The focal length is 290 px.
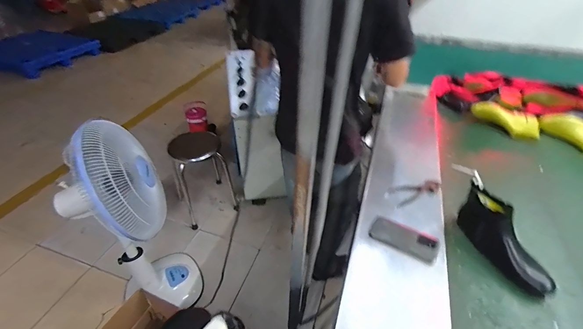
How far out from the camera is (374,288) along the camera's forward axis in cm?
65.6

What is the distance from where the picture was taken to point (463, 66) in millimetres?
1553

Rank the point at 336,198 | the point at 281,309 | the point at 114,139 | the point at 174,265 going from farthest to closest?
the point at 174,265 → the point at 281,309 → the point at 336,198 → the point at 114,139

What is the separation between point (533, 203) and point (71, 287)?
80.28 inches

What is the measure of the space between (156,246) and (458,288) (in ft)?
4.993

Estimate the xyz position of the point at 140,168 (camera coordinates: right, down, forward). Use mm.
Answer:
(-520, 14, 991)

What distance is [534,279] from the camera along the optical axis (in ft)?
2.196

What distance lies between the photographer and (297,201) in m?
0.585

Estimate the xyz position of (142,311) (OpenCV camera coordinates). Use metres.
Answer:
(-0.569, 0.558, 1.099)

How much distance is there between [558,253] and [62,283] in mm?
2064

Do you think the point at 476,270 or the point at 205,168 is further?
the point at 205,168

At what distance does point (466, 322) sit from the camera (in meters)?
0.647

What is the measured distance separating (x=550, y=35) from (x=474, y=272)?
4.042ft

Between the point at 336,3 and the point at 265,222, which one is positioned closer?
the point at 336,3

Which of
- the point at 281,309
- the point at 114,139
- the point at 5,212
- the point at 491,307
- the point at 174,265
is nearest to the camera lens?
the point at 491,307

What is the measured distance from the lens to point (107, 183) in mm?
938

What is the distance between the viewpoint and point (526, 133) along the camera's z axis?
1.195m

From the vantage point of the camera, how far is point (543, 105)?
1404 millimetres

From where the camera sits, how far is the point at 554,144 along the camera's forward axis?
1.167m

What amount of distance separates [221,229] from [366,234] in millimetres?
1202

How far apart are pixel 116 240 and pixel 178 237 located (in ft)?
1.081

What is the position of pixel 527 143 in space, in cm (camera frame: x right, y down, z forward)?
(96.1, -8.5, 117.5)

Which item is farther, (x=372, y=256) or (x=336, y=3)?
(x=372, y=256)
